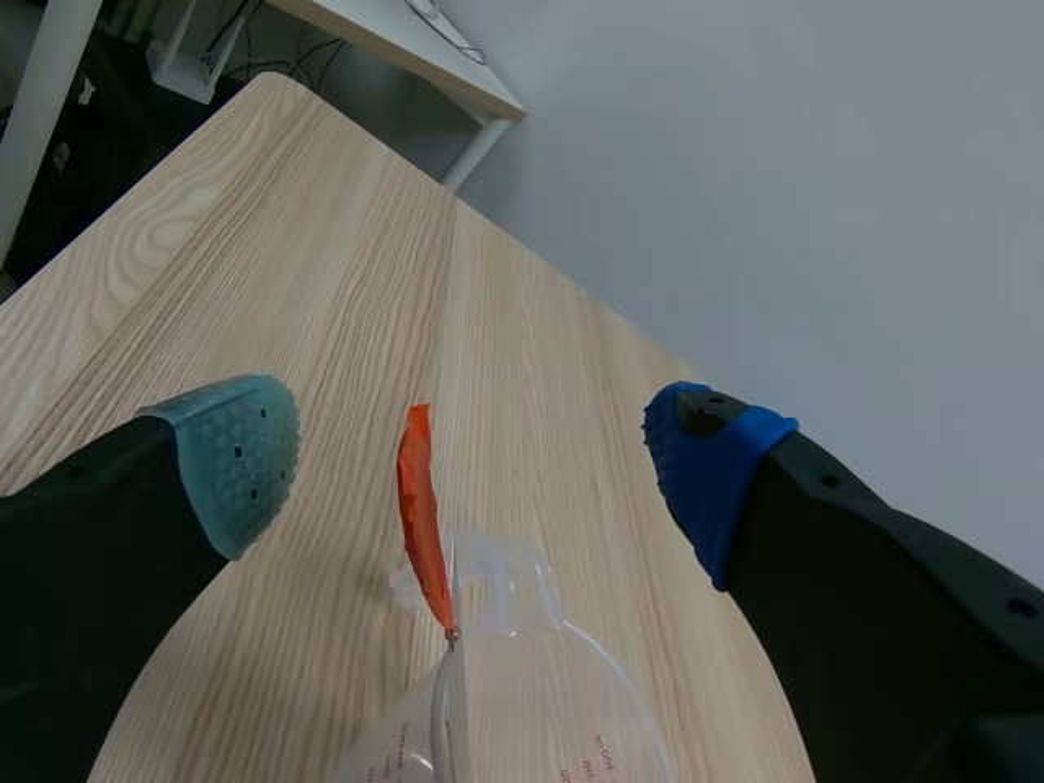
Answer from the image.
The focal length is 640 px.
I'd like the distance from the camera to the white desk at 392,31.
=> 0.872 m
